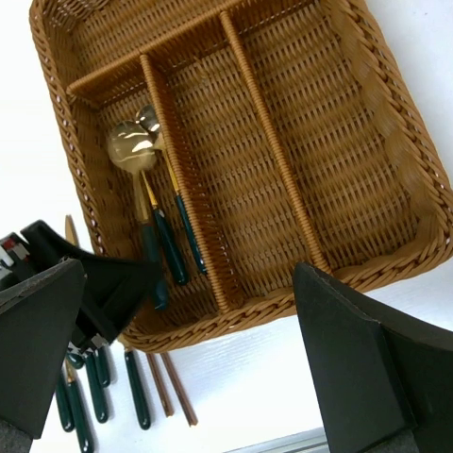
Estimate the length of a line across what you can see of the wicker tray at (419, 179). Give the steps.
Actual size ≈ 29.5 cm
Opposite edges: (75, 184), (404, 84)
Size in pixels = sqrt((404 - 75)^2 + (184 - 84)^2) = 344 px
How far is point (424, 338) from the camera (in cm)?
7.2
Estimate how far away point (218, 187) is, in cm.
37.3
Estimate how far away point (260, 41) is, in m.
0.366
